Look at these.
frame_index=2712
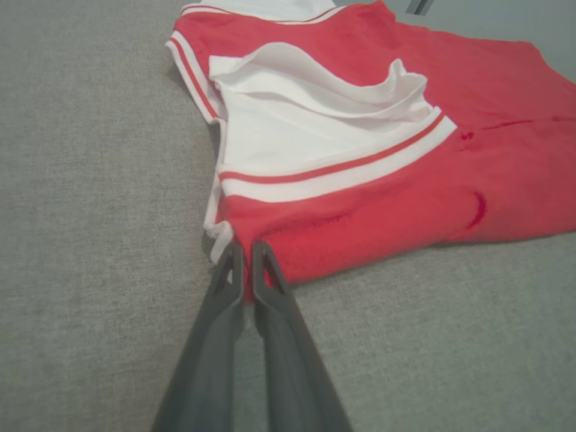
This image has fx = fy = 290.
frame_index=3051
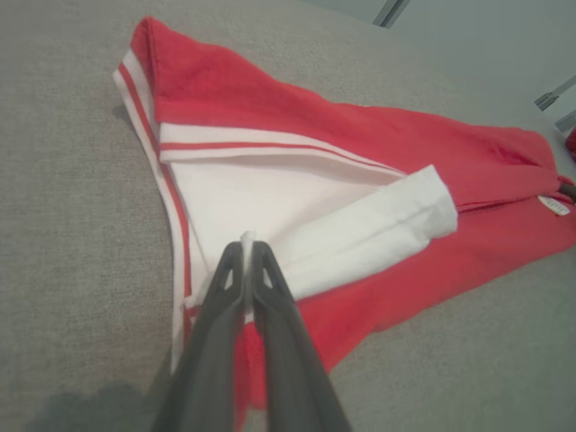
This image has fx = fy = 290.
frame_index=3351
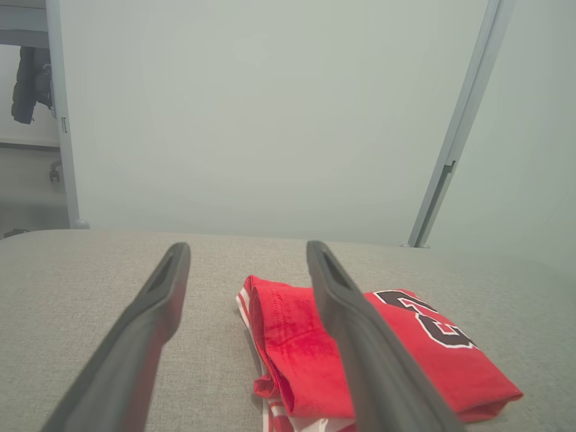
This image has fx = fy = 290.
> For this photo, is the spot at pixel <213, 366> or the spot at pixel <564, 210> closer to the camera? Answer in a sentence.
Of the spot at pixel <213, 366> and the spot at pixel <564, 210>, the one in front from the camera's view is the spot at pixel <213, 366>.
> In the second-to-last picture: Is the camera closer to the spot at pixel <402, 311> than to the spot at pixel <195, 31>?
Yes.
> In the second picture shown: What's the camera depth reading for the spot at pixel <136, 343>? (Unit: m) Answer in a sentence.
The picture puts the spot at pixel <136, 343> at a depth of 0.105 m.
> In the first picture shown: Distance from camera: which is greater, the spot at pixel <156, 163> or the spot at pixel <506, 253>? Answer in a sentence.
Of the spot at pixel <156, 163> and the spot at pixel <506, 253>, the one sitting further away is the spot at pixel <506, 253>.
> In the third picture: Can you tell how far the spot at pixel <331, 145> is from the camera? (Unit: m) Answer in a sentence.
From the look of it, the spot at pixel <331, 145> is 0.814 m from the camera.
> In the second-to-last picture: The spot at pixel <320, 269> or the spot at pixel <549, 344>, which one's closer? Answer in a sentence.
For the spot at pixel <549, 344> versus the spot at pixel <320, 269>, closer to the camera is the spot at pixel <320, 269>.
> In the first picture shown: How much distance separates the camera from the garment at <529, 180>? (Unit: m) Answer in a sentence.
Relative to the camera, the garment at <529, 180> sits at a depth of 0.186 m.
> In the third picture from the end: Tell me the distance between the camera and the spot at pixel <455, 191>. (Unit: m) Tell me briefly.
The depth of the spot at pixel <455, 191> is 0.163 m.
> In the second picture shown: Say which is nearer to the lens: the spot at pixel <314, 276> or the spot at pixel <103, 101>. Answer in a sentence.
In the depth comparison of the spot at pixel <314, 276> and the spot at pixel <103, 101>, the closer one is the spot at pixel <314, 276>.
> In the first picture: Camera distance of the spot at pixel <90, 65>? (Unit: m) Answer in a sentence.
The camera sees the spot at pixel <90, 65> at a depth of 0.171 m.
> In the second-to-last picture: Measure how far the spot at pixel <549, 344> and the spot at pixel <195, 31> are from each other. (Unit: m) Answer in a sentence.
The spot at pixel <549, 344> and the spot at pixel <195, 31> sit about 0.368 m from each other.
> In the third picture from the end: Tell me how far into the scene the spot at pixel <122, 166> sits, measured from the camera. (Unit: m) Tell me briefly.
The depth of the spot at pixel <122, 166> is 0.134 m.
